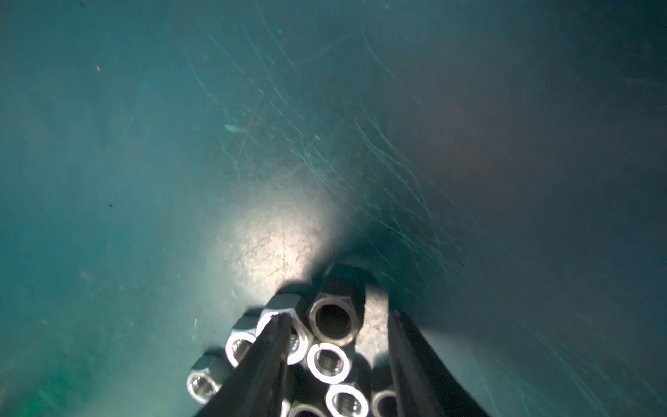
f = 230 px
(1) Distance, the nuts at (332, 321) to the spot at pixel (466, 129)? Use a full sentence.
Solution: Measured point to point, the nuts at (332, 321) and the spot at pixel (466, 129) are 0.085 m apart.
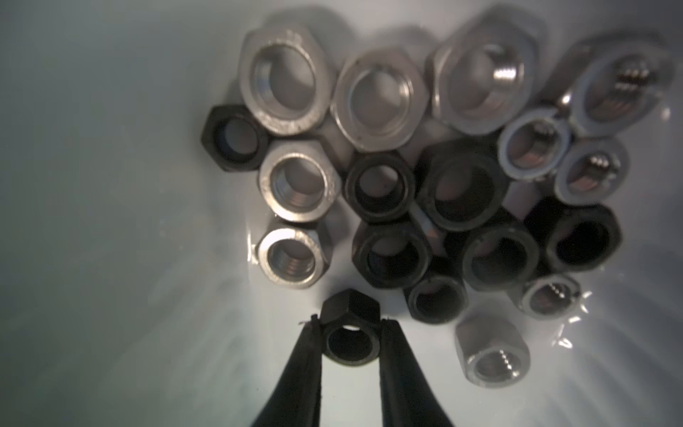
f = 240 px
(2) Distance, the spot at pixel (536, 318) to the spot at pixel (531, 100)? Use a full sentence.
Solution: Measured point to point, the spot at pixel (536, 318) and the spot at pixel (531, 100) are 0.073 m apart.
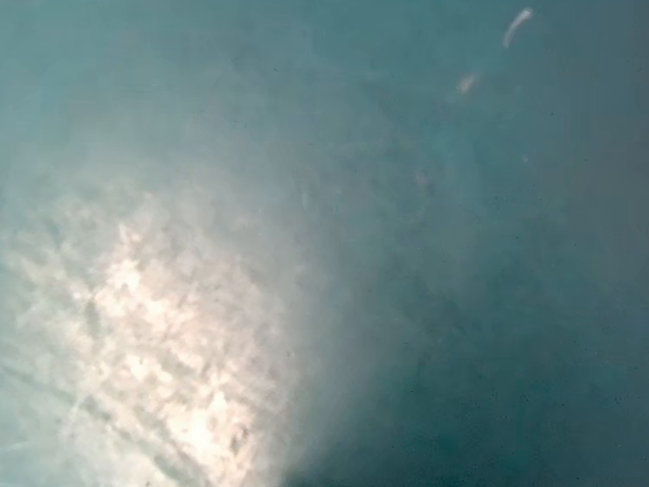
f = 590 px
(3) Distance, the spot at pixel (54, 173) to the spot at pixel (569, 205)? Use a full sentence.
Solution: Measured point to point, the spot at pixel (54, 173) and the spot at pixel (569, 205) are 0.081 m apart.
